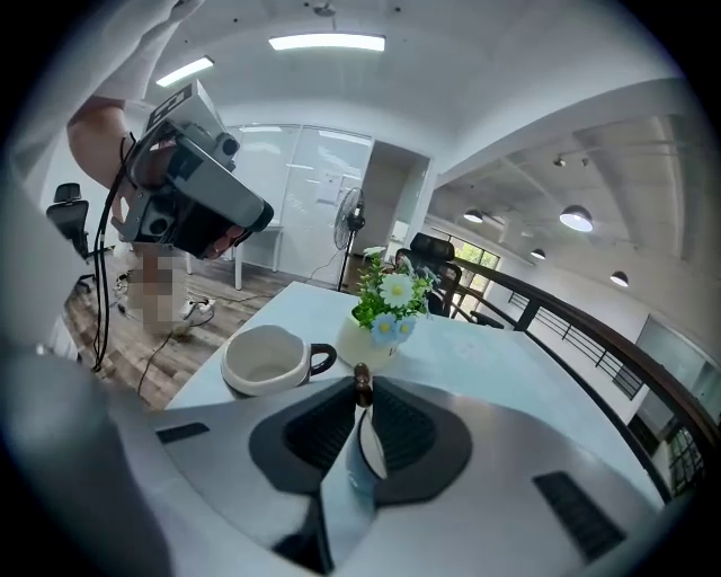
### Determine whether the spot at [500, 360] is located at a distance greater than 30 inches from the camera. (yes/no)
no

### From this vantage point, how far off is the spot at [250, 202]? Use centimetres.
9.8 centimetres

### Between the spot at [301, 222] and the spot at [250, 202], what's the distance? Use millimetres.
2651 millimetres

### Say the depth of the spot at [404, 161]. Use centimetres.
253.2 centimetres

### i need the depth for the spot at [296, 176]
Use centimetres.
217.7 centimetres

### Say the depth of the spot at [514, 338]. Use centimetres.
53.5 centimetres

